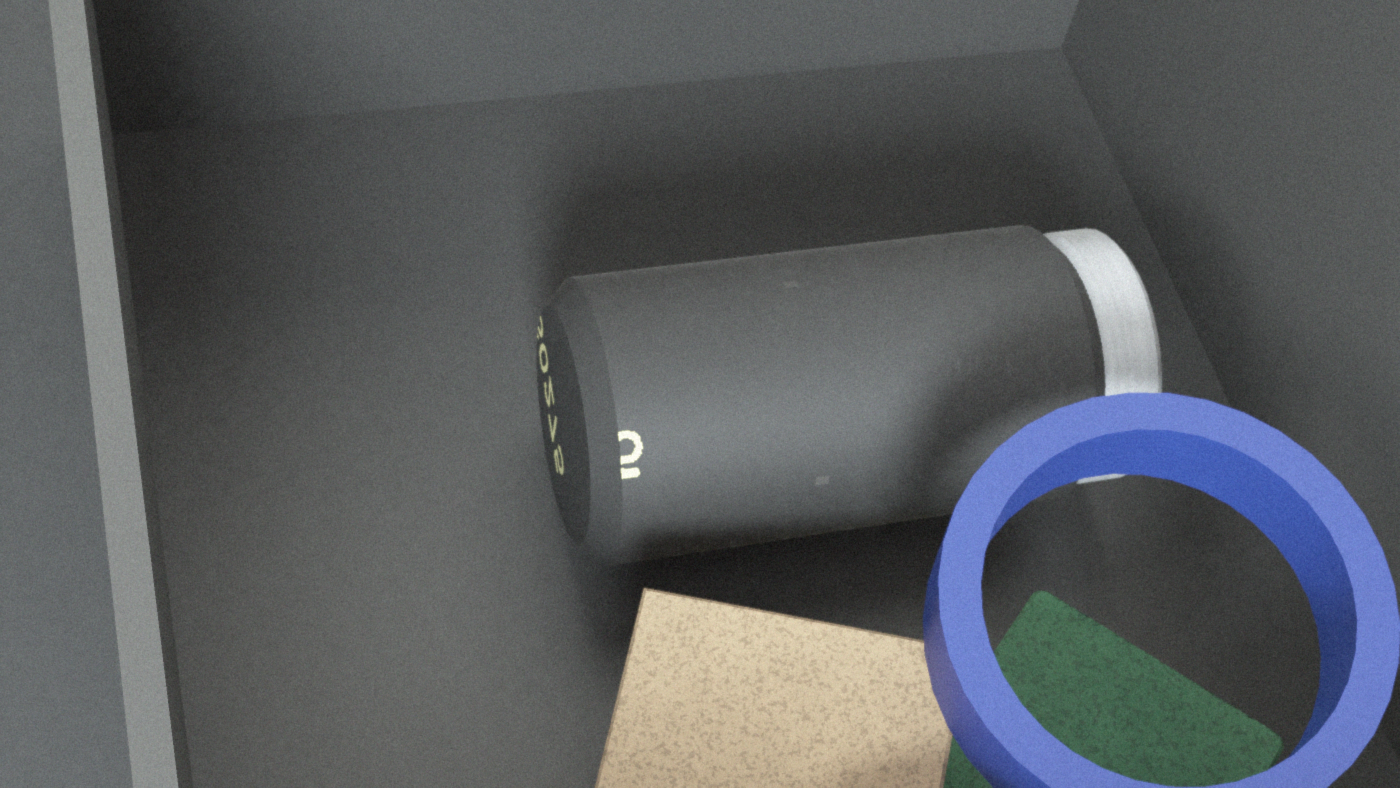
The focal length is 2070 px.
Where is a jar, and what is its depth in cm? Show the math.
Pixel: (822, 382)
Edge pixels: (542, 427), (1158, 345)
Apparent span = sqrt((1158 - 542)^2 + (427 - 345)^2) = 621 px
Physical span ≈ 15.1 cm
Depth = focal length * physical span / apparent span = 2070 * 15.1 / 621 = 50.3 cm
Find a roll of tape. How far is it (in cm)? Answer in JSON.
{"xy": [1213, 466], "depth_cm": 44.1}
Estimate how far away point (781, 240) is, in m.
0.585
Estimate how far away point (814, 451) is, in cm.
47.7
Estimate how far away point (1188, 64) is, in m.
0.570
